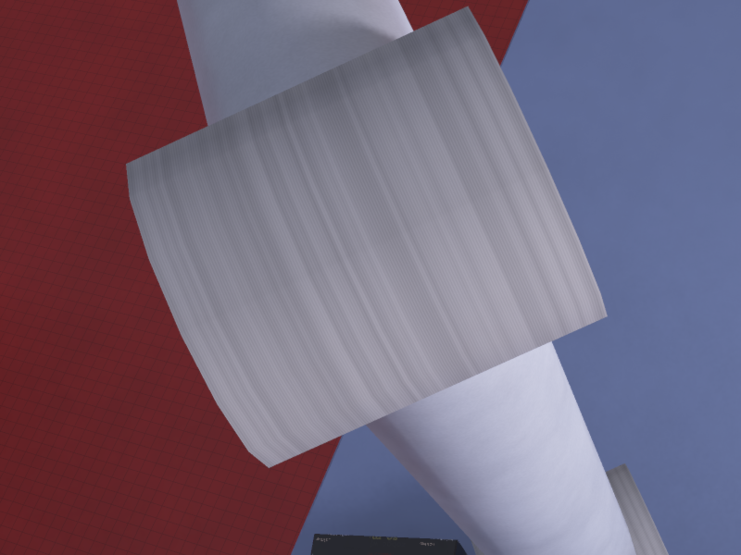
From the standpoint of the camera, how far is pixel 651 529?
802mm

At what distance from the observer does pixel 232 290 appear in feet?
1.17

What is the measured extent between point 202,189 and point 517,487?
195 mm

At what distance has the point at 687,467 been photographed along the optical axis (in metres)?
1.02

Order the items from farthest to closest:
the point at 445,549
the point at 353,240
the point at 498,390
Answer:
the point at 445,549 → the point at 498,390 → the point at 353,240

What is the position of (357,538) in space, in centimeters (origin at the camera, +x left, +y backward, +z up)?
(0.7, -102.7, -14.6)

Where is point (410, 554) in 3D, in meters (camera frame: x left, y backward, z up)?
(-0.022, -1.013, -0.153)

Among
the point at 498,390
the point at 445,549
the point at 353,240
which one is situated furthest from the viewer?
the point at 445,549

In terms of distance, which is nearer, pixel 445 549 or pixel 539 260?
pixel 539 260

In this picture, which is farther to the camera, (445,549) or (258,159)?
(445,549)

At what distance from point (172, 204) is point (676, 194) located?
0.78 meters

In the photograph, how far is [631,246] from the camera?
3.618ft

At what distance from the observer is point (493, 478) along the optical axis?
1.653 ft

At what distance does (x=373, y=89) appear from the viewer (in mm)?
364

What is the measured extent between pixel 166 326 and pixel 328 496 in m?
1.21

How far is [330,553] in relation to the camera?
1027 millimetres

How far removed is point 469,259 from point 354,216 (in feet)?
0.08

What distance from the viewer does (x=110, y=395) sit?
87.88 inches

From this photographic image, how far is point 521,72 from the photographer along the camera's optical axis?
1191 mm

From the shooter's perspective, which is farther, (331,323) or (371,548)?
(371,548)

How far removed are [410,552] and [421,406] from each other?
60.5 cm

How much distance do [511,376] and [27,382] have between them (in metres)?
1.90

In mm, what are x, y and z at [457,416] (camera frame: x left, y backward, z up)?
(-21, -437, -33)
